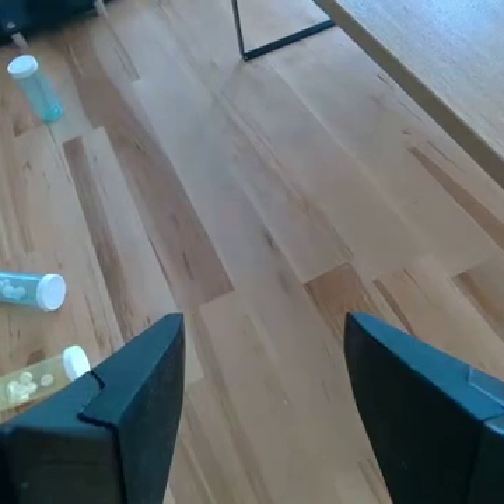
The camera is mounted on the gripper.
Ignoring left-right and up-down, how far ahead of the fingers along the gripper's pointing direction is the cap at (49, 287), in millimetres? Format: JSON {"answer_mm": 209}
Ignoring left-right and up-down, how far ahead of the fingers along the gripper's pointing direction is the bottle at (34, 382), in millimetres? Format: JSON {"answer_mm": 163}
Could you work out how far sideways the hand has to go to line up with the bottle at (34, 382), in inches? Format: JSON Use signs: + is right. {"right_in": -5.7}
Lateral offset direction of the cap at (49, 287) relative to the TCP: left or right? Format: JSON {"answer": "left"}
